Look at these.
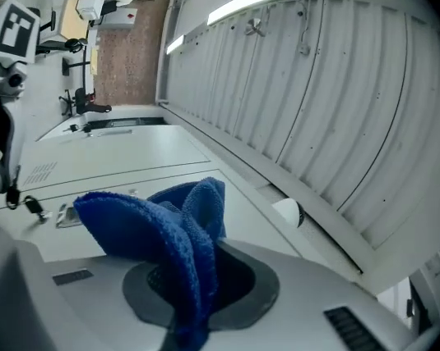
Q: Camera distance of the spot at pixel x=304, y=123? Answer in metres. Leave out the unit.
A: 0.98
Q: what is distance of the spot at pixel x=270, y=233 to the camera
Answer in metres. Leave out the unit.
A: 0.15
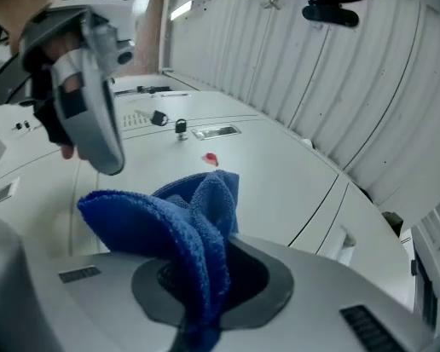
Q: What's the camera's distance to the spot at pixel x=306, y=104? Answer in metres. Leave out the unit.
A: 1.06
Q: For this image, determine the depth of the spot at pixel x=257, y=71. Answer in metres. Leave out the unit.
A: 1.35
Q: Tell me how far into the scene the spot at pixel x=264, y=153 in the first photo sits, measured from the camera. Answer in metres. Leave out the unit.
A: 1.39
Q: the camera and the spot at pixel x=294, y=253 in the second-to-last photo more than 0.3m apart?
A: no
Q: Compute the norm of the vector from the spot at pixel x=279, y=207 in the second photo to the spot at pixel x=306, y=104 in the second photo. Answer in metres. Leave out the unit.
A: 1.44
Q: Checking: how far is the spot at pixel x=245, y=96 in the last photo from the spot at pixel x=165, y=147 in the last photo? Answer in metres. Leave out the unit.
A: 1.91
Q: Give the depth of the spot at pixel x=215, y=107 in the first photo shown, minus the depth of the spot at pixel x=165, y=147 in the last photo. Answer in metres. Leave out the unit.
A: 1.75
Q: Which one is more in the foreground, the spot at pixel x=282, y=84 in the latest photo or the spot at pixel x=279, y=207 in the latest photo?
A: spot at pixel x=279, y=207 in the latest photo
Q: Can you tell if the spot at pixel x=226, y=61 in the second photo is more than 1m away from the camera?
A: yes
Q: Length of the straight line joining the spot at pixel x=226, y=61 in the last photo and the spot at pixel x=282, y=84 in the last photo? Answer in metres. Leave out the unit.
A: 1.16
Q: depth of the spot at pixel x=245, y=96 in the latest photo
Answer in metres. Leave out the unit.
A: 1.67
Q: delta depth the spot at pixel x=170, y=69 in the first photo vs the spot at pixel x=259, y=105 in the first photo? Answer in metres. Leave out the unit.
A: 2.00
